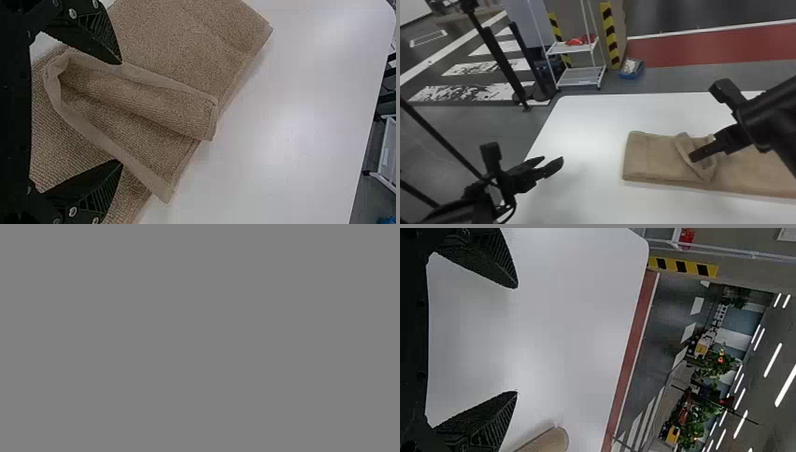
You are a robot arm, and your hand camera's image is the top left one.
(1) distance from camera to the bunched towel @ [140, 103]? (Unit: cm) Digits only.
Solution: 20.3
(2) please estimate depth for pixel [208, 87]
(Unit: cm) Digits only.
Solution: 23.9
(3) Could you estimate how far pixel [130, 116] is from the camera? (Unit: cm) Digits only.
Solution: 20.8
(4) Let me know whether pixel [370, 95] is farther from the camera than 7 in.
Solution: yes
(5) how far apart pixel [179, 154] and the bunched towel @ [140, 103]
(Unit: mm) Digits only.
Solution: 68
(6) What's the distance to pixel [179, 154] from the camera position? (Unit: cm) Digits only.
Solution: 21.8
